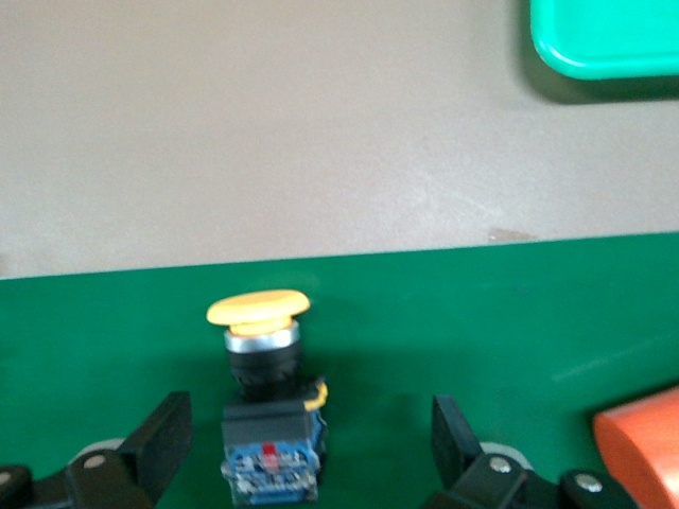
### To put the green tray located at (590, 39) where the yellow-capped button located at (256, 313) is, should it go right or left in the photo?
left

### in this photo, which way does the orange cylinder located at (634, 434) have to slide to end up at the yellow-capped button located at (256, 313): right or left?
left

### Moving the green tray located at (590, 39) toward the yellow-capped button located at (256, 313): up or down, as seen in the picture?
down

